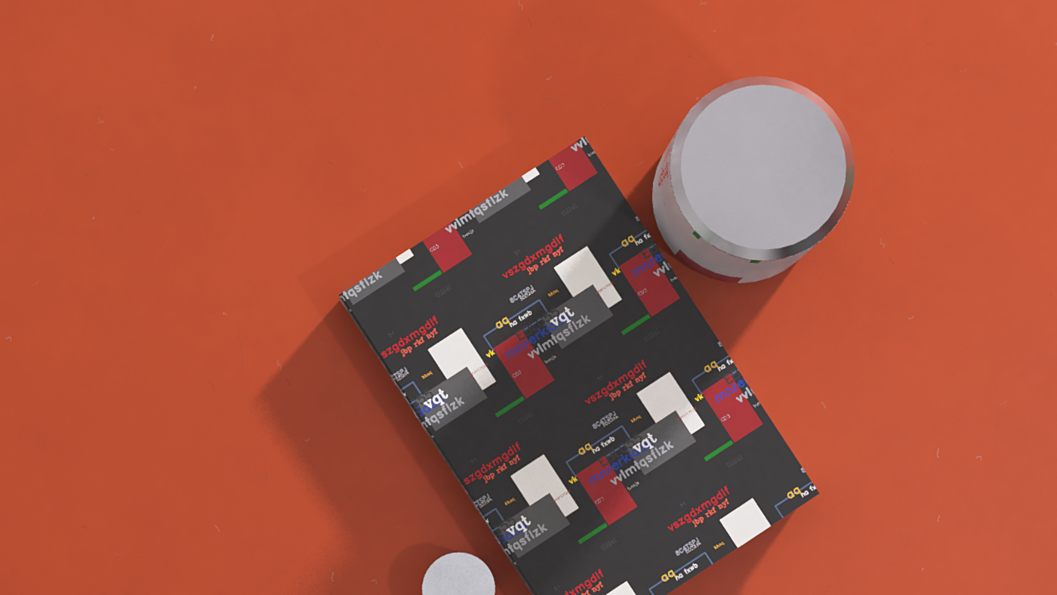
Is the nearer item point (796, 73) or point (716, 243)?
point (716, 243)

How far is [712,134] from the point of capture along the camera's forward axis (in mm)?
1381

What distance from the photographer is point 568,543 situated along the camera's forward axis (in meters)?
1.451

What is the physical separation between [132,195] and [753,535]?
0.301m

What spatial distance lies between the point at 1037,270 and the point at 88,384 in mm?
409

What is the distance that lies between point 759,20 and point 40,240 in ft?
1.059

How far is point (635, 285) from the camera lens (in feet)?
4.792

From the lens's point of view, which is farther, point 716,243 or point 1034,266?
point 1034,266

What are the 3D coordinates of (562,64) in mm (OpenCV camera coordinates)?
(15, -100, 1493)

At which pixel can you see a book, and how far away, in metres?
(577,388), 1.456 metres

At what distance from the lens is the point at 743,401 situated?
145.8 centimetres

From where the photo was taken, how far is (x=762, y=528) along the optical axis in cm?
145.4

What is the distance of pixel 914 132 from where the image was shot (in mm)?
1496

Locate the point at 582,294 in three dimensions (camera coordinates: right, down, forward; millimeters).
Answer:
(23, -1, 1460)

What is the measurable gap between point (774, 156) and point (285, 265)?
229 millimetres

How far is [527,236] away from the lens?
1.461 m

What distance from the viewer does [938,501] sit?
1.482 metres
